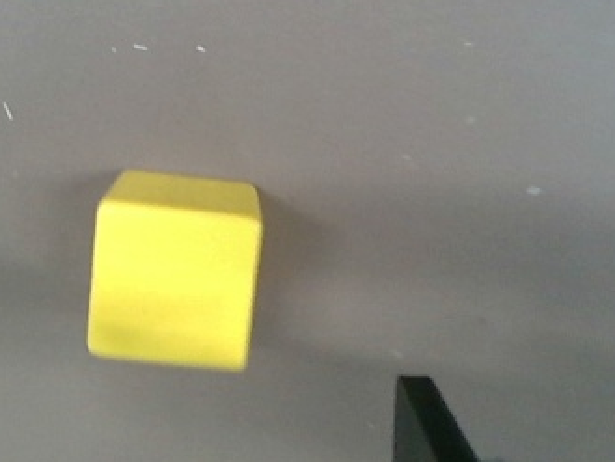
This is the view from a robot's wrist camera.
1. What width must the gripper clear to close on the block @ (174,269)?
a) 0.052 m b) 0.108 m
a)
